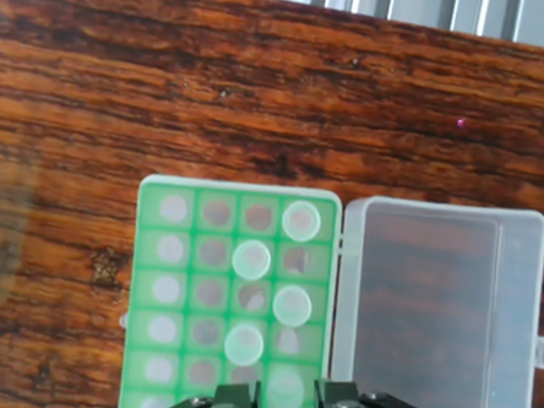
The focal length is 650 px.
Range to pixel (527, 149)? around 0.404 m
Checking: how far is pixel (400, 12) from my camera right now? around 0.409 m
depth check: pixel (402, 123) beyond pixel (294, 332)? yes
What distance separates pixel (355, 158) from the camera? around 0.406 m
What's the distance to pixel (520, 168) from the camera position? around 0.404 m
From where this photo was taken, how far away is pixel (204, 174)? around 0.409 m
